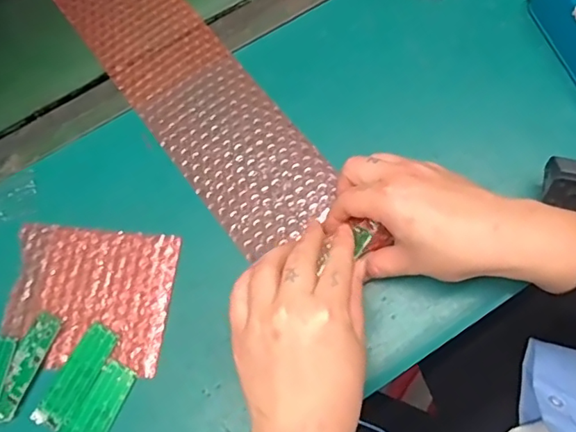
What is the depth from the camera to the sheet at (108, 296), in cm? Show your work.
Edge pixels: (10, 293), (168, 307)
Real span across the line of sight ≈ 12.2 cm
Apparent span = √((168 - 10)² + (307 - 293)²) = 159 px
Focal length ≈ 520 px
Distance from the camera = focal length × real span / apparent span = 520 × 12.2 / 159 = 39.9 cm
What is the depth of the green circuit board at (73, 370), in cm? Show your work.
Edge pixels: (108, 328), (45, 424)
Real span across the line of sight ≈ 8.3 cm
Apparent span = √((108 - 45)² + (424 - 328)²) = 115 px
Distance from the camera = focal length × real span / apparent span = 520 × 8.3 / 115 = 37.5 cm
